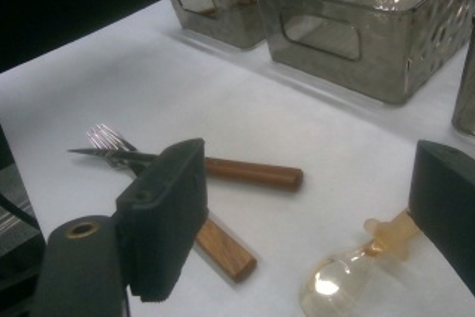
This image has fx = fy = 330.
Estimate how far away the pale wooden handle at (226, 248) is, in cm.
17.7
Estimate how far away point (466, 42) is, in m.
0.29
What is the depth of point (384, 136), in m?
0.23
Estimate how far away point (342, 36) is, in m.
0.26
